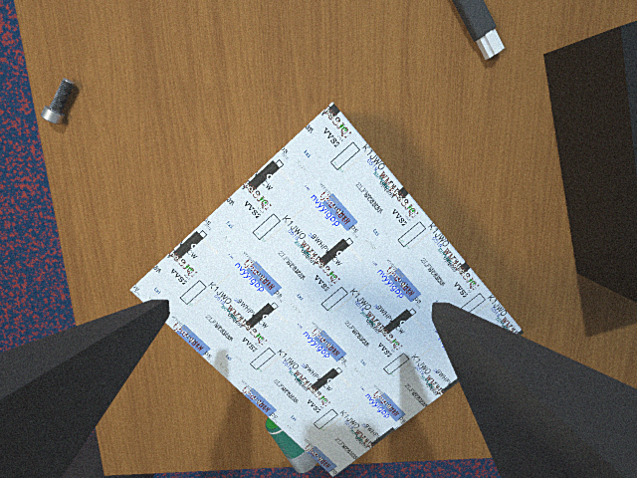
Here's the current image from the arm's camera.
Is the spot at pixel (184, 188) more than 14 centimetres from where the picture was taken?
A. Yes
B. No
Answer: A
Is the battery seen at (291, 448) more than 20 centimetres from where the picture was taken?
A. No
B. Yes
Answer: B
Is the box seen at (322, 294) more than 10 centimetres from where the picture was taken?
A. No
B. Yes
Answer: B
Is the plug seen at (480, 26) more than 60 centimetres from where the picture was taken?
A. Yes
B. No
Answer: B
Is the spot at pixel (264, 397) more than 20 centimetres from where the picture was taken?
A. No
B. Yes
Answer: B
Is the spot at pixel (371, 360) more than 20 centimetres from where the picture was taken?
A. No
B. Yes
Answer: B
